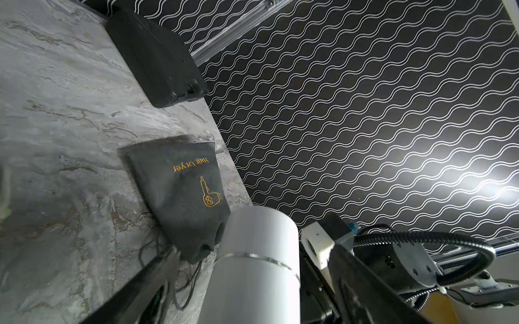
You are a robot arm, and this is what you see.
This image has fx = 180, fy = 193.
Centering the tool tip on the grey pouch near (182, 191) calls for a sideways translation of 134 mm to the left.
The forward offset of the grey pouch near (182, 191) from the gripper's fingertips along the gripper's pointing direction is 205 mm.
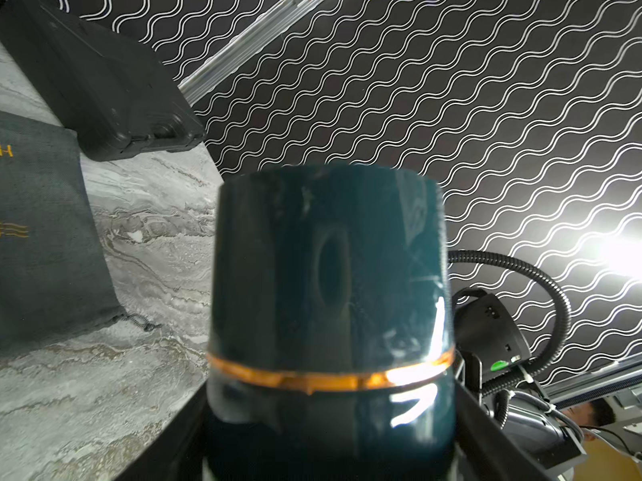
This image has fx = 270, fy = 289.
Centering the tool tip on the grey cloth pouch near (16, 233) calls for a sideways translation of 311 mm to the left.
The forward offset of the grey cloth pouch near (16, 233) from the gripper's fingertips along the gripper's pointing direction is 171 mm.
